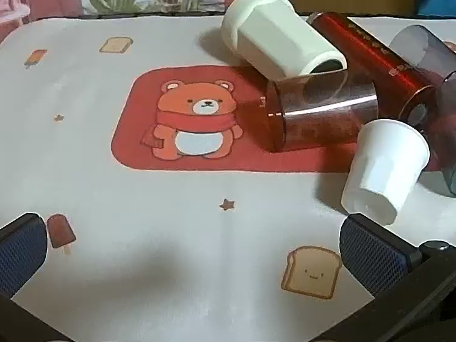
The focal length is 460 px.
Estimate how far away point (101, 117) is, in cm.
48.2
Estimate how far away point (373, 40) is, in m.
0.467
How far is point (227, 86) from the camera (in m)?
0.513
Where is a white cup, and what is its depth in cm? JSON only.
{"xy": [390, 160], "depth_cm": 32.2}
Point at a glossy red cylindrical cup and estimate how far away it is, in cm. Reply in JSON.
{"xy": [312, 110], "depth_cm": 38.9}
